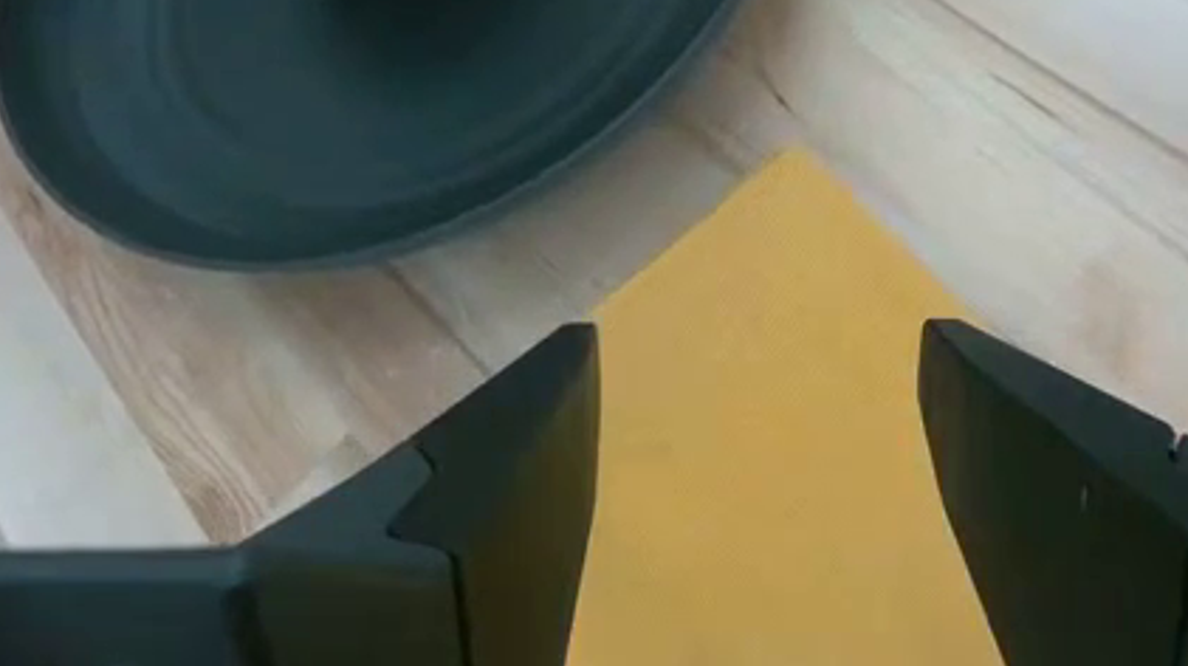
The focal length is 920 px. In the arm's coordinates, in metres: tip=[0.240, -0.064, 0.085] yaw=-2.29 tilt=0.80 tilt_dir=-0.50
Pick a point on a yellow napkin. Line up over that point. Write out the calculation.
Yellow napkin: pixel (774, 574)
Where the gripper would land: (818, 457)
Error right in the picture ≈ -0.009 m
Error up in the picture ≈ -0.023 m
Picture right, in the arm's axes = (cos(yaw), sin(yaw)) = (cos(-2.29), sin(-2.29)) = (-0.659, -0.752)
Picture up, in the arm's axes = (-sin(yaw), cos(yaw)) = (0.752, -0.659)
Move = error right * picture right + error up * picture up = -0.009 * (-0.659, -0.752) + (-0.023) * (0.752, -0.659) = (-0.011, 0.022) m
Goal = tip + move = (0.240, -0.064) + (-0.011, 0.022) = (0.229, -0.042) m
Distance to move = sqrt((-0.011)^2 + 0.022^2) = 0.025 m
Lined up already (within 0.02 m)? 0.025 >= 0.02, so no
